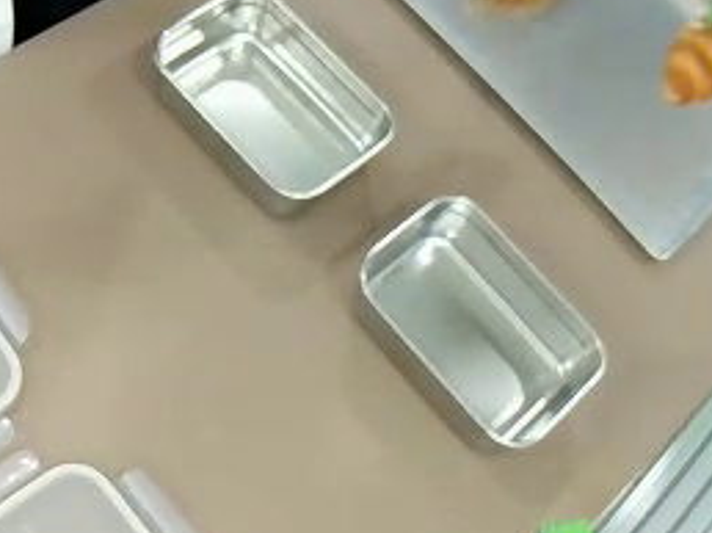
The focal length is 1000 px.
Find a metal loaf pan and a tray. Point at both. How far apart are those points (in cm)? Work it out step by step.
Metal loaf pan: at (503, 354), depth ≈ 77.8 cm
Tray: at (575, 64), depth ≈ 92.0 cm
Offset across the image ≈ 29.1 cm
Depth offset = 92.0 - 77.8 = 14.2 cm
Total distance = √(offset across the image² + depth offset²) = √(29.1² + 14.2²) = 32.4 cm
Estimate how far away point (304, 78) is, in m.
0.834
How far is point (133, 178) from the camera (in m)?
0.784
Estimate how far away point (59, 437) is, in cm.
69.0
